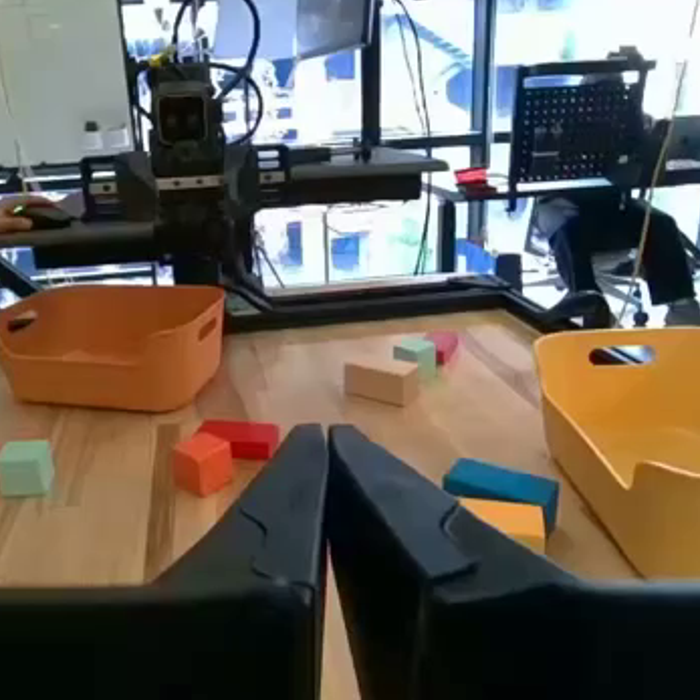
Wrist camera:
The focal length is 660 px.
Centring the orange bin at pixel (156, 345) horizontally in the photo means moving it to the right.
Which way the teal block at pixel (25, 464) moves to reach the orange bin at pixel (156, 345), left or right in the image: right.
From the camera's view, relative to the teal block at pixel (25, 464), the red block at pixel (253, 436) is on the right.
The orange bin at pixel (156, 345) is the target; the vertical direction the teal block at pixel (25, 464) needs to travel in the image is up.
